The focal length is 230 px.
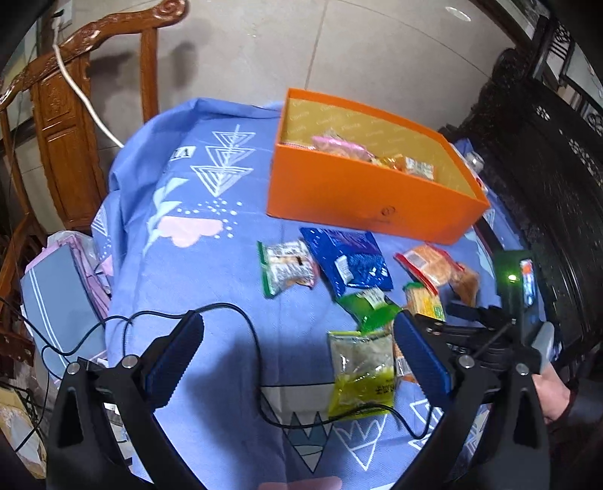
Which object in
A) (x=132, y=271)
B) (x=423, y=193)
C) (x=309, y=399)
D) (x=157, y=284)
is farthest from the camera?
(x=132, y=271)

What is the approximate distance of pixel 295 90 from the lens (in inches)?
13.51

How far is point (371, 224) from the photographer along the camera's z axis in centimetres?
32.4

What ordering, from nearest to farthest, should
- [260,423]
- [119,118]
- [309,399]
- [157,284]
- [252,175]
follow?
[260,423] < [309,399] < [157,284] < [252,175] < [119,118]

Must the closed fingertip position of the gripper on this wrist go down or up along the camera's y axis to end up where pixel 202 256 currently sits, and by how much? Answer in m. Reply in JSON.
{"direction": "up", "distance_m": 0.025}

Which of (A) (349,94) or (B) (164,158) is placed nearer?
(B) (164,158)

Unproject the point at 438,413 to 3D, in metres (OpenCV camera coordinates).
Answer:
(0.175, 0.207, 0.194)

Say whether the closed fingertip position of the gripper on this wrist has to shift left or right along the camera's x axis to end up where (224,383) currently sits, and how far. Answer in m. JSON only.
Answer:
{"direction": "left", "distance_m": 0.073}

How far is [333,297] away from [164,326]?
19.8 centimetres

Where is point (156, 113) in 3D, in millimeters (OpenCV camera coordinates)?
(-262, -249, 316)

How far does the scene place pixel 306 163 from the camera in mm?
239

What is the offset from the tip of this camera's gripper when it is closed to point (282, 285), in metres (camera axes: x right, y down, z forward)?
(-0.017, 0.005, 0.117)

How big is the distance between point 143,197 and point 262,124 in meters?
0.301

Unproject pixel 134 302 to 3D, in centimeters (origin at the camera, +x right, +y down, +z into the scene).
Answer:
(-19.5, 6.4, 22.1)

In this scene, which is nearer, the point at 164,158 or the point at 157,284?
the point at 157,284

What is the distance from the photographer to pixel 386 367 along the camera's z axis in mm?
212

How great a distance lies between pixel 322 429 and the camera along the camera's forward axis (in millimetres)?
183

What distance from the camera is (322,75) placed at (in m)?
0.435

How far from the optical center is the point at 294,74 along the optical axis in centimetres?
42.8

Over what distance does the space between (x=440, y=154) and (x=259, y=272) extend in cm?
43.2

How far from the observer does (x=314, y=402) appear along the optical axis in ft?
0.655

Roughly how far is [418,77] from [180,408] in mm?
786

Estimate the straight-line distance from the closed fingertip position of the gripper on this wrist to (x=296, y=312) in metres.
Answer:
0.127

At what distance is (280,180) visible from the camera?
0.861ft

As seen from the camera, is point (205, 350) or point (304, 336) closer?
point (205, 350)

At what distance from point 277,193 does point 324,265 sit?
10.5 centimetres

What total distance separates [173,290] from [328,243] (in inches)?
7.30
